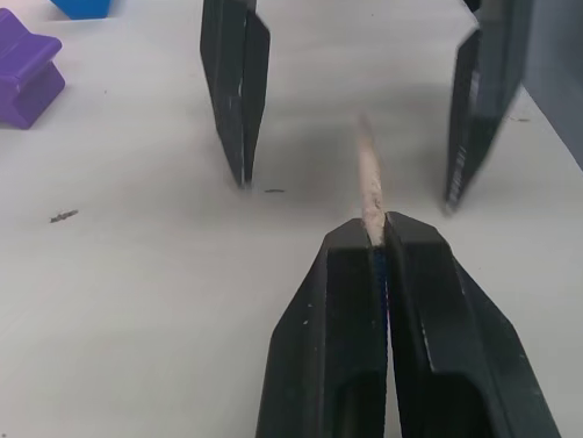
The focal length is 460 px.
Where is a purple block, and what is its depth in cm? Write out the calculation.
Pixel: (13, 79)
Edges: (13, 15), (13, 126)
Size in pixels = 126 - 15 = 111 px
Real size ≈ 3.8 cm
Depth = focal length * real size / size in pixels = 460 * 3.8 / 111 = 15.7 cm
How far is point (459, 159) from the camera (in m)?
0.13
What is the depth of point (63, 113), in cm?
16.9
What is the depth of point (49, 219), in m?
0.13
